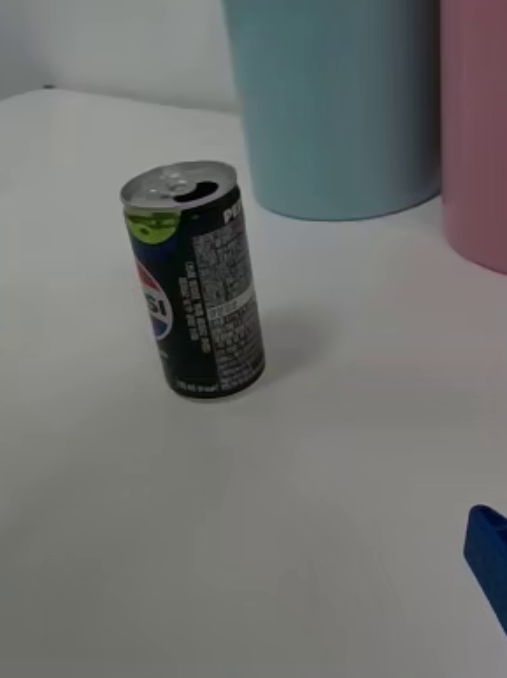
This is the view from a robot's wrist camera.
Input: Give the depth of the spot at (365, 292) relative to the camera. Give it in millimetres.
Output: About 400 mm from the camera.
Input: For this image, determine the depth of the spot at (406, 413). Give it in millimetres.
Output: Approximately 311 mm.
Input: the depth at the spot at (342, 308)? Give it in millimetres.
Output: About 390 mm from the camera.
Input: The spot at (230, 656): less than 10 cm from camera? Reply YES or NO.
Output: NO
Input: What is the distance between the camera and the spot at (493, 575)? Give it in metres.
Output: Approximately 0.134 m.
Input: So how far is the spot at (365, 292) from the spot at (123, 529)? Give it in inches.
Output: Roughly 7.8 in.
